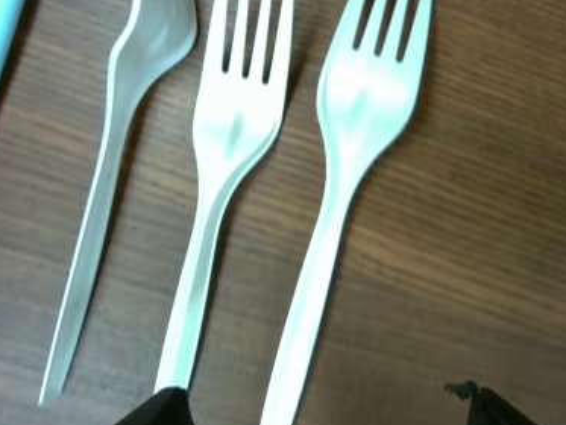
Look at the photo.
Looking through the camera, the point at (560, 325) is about 15 centimetres away.
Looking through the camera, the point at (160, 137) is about 16 centimetres away.
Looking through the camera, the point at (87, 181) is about 17 centimetres away.
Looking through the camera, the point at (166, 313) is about 17 centimetres away.
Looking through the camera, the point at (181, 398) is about 9 centimetres away.
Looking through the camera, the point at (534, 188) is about 15 centimetres away.
